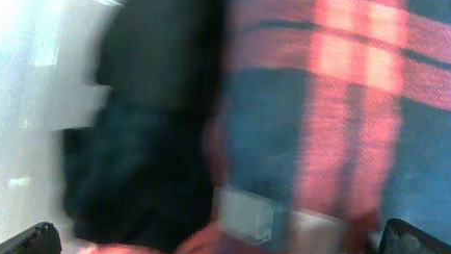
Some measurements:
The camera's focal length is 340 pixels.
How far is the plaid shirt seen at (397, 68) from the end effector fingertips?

3.3 in

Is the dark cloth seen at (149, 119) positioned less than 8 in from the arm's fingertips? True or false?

True

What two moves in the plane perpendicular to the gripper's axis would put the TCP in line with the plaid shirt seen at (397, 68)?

2.5 in to the right and 1.5 in up

